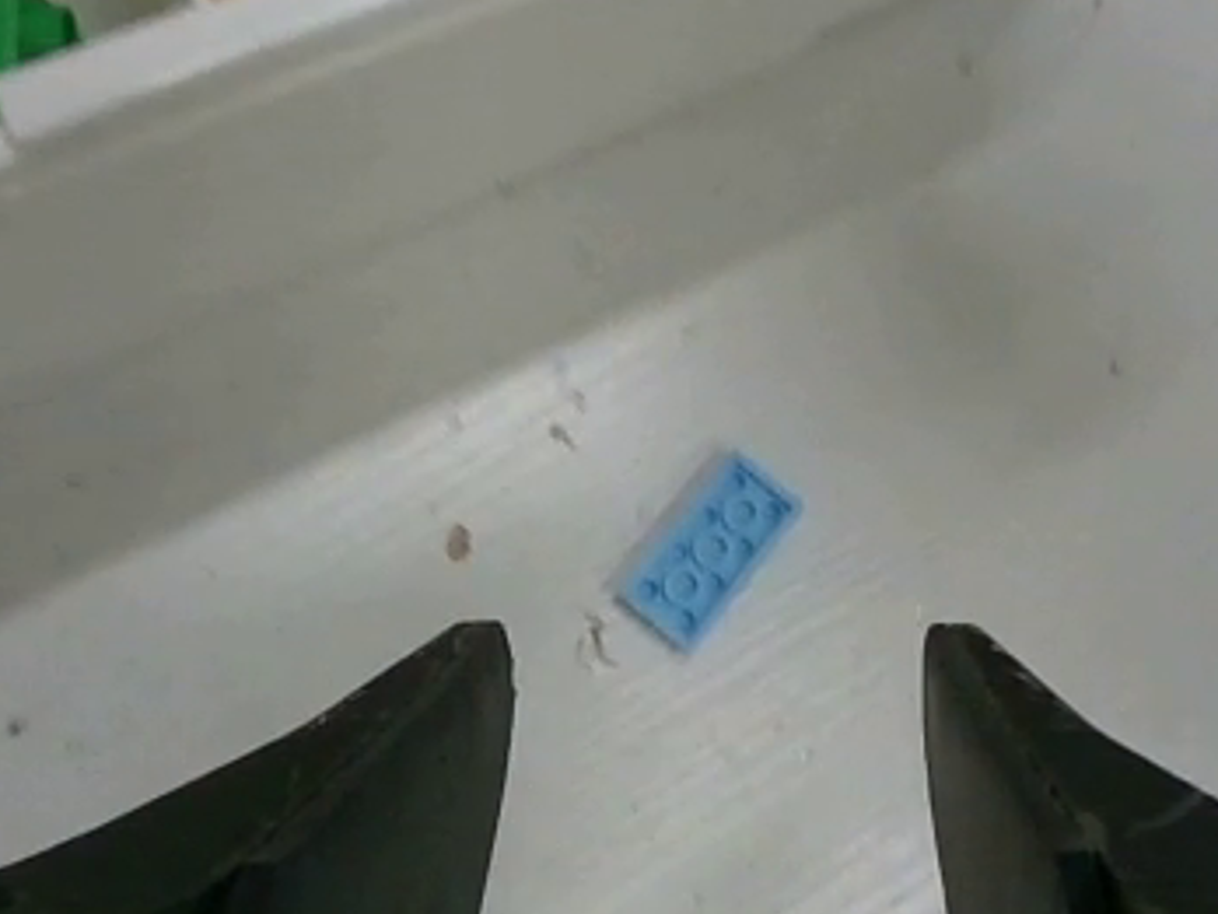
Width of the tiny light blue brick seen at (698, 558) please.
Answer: 0.017 meters
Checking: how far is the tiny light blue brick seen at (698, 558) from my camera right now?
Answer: 0.227 meters
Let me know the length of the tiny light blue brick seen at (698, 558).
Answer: 0.033 meters
